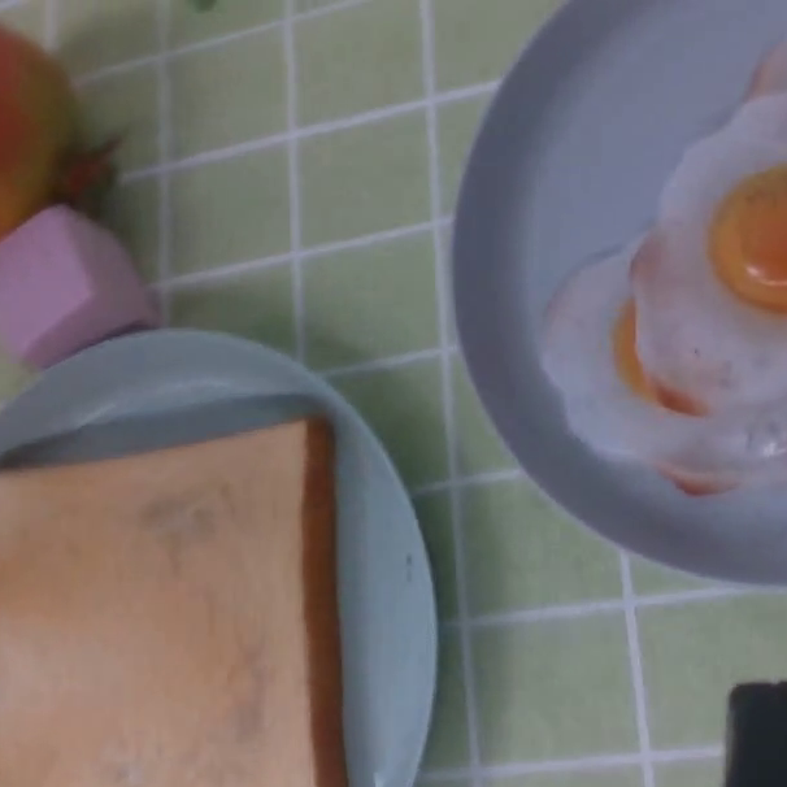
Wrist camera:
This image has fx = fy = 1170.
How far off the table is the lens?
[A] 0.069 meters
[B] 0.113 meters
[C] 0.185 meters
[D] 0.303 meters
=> D
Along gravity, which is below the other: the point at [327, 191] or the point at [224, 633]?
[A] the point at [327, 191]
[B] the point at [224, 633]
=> A
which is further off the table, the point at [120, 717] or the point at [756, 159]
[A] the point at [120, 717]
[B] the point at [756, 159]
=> A
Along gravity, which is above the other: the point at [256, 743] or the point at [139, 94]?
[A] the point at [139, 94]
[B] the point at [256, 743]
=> B
